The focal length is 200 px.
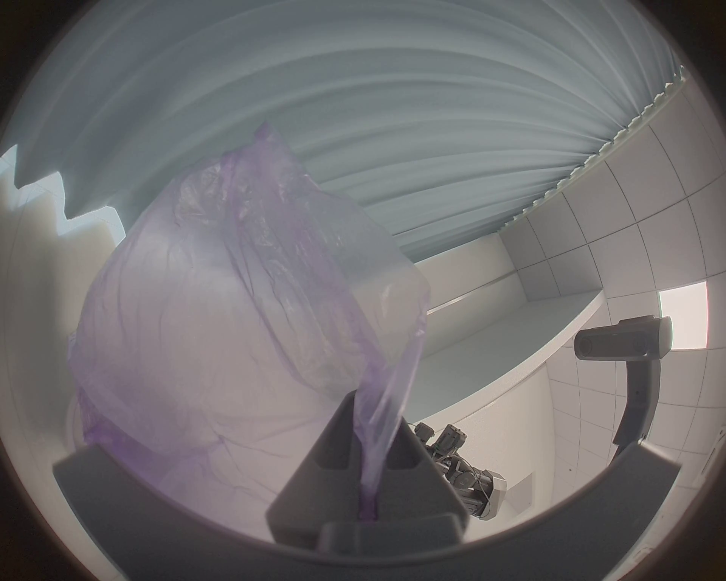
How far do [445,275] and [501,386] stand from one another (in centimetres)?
125.5

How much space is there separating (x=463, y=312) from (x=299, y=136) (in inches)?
80.96

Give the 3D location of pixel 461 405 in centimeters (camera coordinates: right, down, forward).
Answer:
(55.2, 64.2, 93.8)

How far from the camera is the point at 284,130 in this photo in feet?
1.081

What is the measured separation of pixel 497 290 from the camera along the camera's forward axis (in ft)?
6.144

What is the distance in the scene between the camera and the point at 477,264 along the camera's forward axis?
6.249 feet

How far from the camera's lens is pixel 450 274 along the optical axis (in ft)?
6.384

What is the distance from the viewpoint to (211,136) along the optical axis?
0.908 feet

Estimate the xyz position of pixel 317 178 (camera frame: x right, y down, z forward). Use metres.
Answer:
(-0.134, -0.330, 0.518)

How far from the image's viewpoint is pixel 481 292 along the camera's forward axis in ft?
6.234

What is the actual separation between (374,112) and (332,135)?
119mm

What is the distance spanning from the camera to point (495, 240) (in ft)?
6.163

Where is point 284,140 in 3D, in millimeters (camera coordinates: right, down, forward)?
(-171, -328, 342)

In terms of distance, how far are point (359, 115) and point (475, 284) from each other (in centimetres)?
198.9

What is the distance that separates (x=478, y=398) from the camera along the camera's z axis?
0.945m

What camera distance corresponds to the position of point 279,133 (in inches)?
12.97

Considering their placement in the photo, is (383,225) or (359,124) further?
(383,225)

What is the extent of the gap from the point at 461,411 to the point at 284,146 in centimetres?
137.2

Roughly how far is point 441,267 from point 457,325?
639 millimetres
